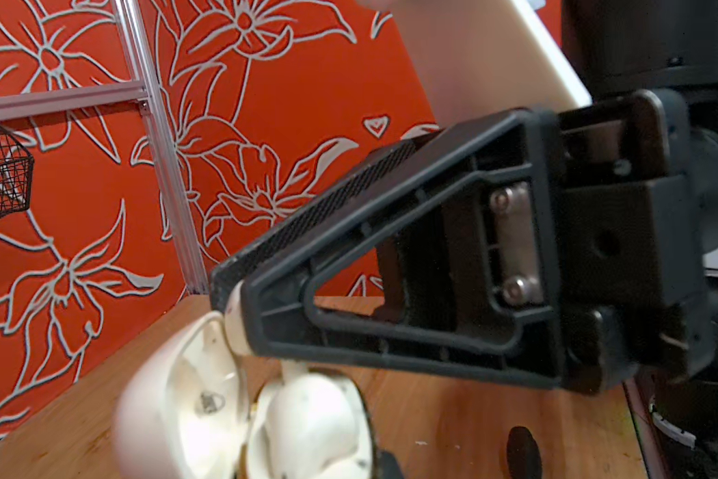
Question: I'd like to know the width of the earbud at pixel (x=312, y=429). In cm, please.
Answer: 1.4

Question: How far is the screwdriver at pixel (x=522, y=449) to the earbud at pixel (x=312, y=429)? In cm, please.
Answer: 39.6

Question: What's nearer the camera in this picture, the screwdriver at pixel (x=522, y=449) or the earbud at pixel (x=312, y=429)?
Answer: earbud

